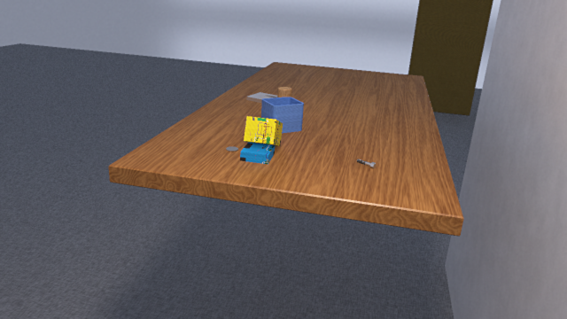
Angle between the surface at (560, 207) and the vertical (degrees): 0
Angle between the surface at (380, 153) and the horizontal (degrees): 0
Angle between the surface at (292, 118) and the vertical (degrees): 0
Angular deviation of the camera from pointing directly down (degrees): 69
